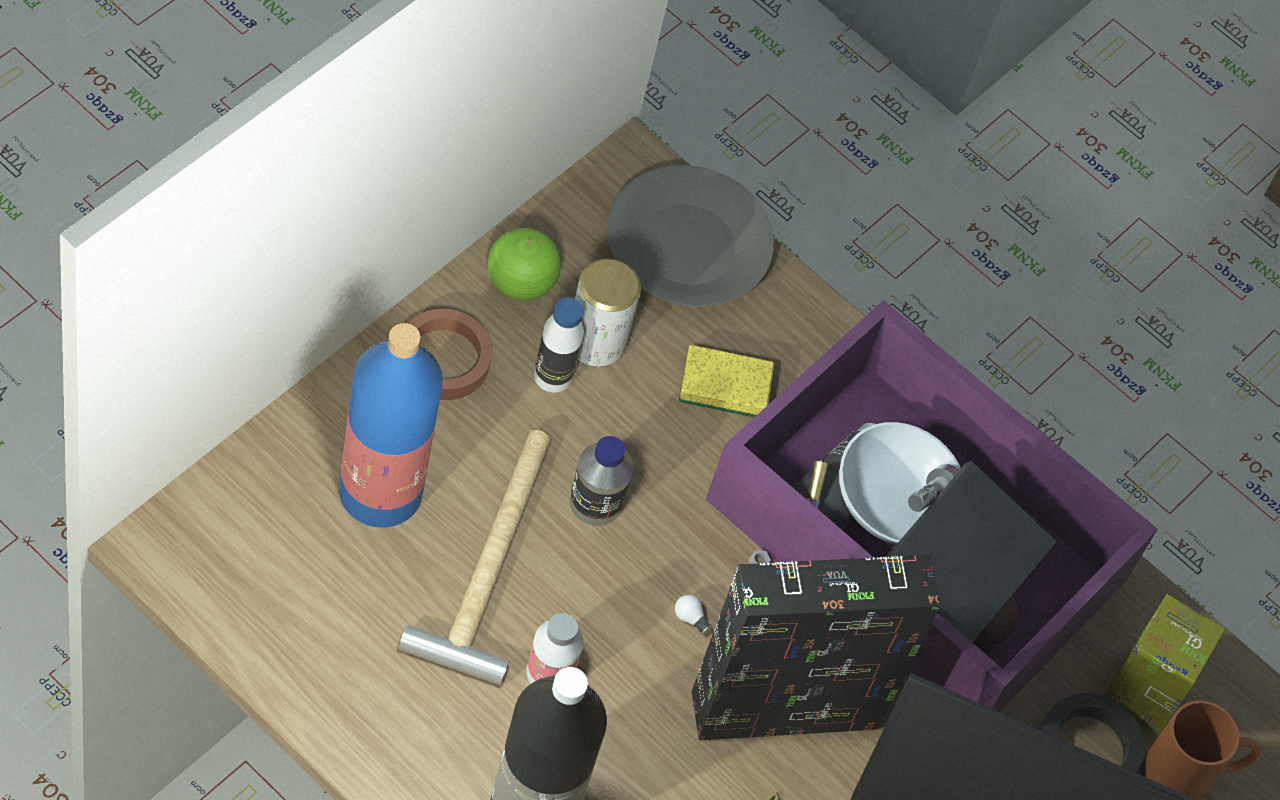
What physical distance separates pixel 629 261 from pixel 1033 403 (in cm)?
113.8

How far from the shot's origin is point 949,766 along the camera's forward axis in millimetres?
3114

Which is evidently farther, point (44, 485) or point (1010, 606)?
point (44, 485)

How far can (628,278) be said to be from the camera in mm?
3339

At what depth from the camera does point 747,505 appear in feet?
10.832

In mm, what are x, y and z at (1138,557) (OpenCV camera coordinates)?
(524, 166, 3317)

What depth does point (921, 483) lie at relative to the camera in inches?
131.24

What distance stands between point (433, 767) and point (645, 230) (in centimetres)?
69.5

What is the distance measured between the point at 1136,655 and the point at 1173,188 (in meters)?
1.607

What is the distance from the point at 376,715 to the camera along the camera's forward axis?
10.424 ft

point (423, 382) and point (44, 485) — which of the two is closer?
point (423, 382)

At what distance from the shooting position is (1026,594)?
3.353 m

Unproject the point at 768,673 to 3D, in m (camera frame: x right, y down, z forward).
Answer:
(0.126, 0.268, 3.091)

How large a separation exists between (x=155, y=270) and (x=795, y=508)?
0.732 m

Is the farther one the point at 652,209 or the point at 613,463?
the point at 652,209

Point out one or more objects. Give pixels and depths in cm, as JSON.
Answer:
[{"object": "bottle", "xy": [555, 647], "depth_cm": 314.5}]

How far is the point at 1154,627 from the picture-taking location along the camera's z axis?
3.209 m

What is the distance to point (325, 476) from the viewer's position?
330.6 centimetres
